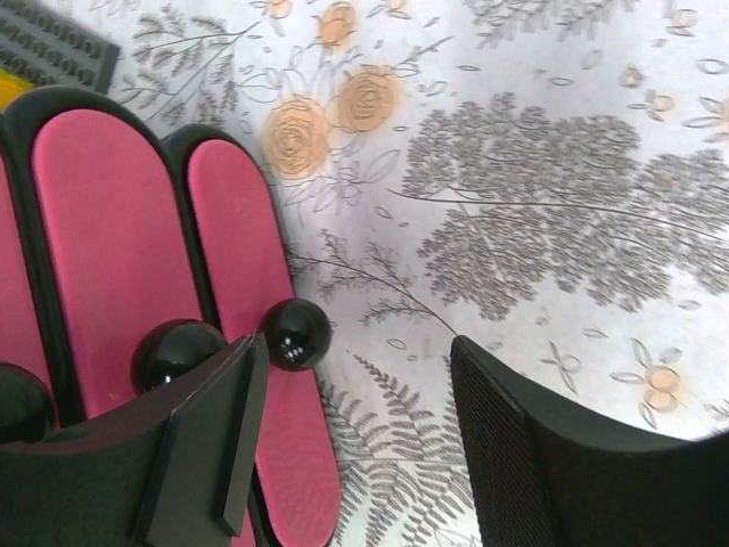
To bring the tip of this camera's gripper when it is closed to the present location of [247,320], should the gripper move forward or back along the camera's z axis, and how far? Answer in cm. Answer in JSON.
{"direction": "forward", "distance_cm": 4.9}

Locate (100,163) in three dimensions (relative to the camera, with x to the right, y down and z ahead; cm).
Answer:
(-8.5, -3.6, 15.8)

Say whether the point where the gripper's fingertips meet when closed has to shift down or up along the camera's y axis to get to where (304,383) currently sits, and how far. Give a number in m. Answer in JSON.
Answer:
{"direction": "down", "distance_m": 0.030}

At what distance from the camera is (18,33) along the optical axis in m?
0.32

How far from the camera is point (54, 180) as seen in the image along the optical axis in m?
0.14

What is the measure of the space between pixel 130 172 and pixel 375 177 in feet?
0.33

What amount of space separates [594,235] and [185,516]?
0.545ft

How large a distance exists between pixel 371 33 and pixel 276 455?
0.19 meters

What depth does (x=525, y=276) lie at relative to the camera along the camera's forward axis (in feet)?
0.64

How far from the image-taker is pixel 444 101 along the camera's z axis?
0.677 feet

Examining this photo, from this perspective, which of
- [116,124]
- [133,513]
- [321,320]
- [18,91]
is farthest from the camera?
[18,91]

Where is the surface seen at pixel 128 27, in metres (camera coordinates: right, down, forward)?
(-0.138, -0.143, 0.284)

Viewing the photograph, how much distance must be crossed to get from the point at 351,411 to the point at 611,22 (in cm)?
19.3

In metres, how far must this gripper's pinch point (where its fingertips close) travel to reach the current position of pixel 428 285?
0.07

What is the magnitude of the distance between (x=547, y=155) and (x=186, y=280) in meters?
0.14

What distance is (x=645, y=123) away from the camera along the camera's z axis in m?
0.17

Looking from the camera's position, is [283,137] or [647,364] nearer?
[647,364]

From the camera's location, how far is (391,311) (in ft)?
0.73

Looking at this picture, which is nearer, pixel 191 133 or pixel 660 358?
pixel 660 358

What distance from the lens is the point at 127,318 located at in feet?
0.49

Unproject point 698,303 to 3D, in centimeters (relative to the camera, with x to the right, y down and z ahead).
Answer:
(11.8, 1.1, 17.1)

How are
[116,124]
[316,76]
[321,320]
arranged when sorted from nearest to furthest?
[116,124] → [321,320] → [316,76]

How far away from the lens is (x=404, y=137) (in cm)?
21.5

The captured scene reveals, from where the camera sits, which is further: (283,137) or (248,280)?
(283,137)

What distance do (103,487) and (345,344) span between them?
0.18m

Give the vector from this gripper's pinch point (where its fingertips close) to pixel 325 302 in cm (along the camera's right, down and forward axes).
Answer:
(-1.6, -0.6, 8.8)

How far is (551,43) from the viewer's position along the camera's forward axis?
0.19 meters
